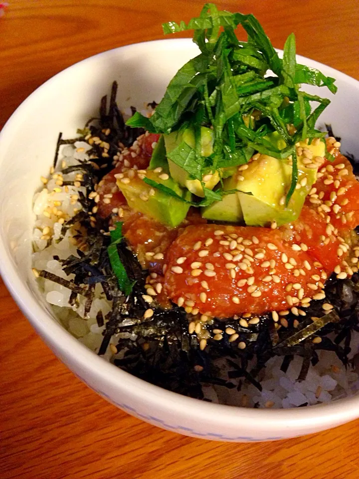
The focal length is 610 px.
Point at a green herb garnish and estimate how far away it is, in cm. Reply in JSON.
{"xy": [237, 95], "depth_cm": 18.3}
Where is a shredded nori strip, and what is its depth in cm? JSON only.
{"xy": [66, 284], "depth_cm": 20.4}
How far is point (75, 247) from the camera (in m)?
0.218
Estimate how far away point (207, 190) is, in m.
0.192
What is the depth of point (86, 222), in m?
0.222
